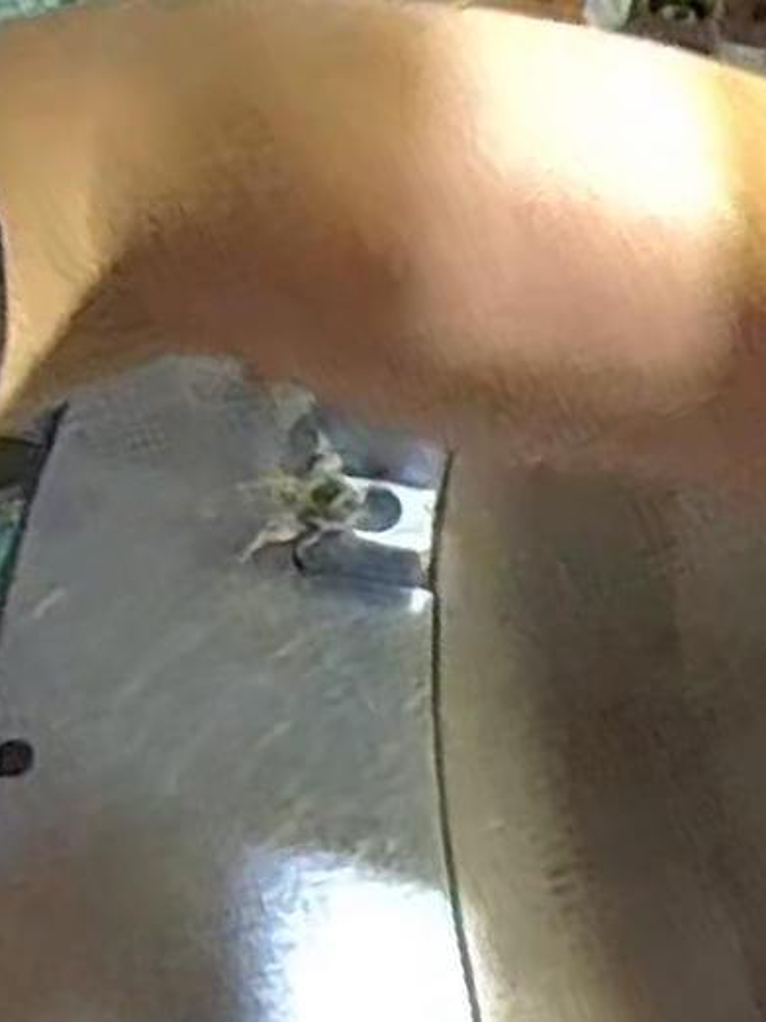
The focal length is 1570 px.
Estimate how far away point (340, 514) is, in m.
0.42
